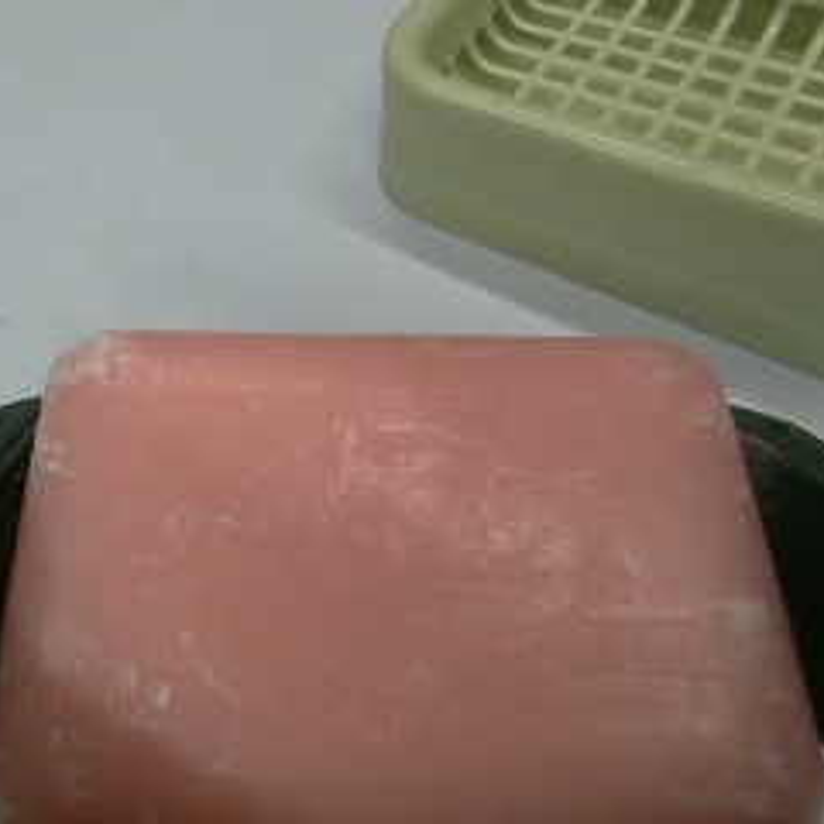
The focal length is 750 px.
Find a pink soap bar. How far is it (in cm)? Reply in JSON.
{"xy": [396, 602], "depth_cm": 6.5}
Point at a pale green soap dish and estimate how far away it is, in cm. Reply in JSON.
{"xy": [616, 145], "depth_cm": 13.0}
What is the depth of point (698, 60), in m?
0.16
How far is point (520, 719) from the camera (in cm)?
6.0
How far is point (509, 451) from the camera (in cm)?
7.2
